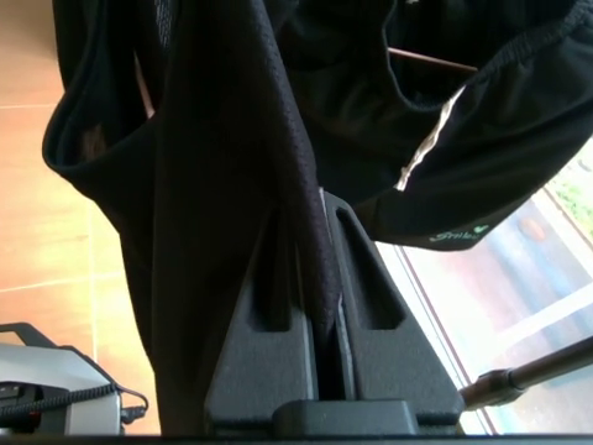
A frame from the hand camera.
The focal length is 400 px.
Estimate depth: the surface at (584, 67).
a) 78 cm
b) 20 cm
c) 39 cm
Answer:
c
What distance separates the surface at (531, 415) from the camera?
a) 57 cm
b) 114 cm
Answer:
b
Depth of the surface at (586, 356) from the viewer?
a) 8 cm
b) 16 cm
c) 33 cm
d) 4 cm
Answer:
c
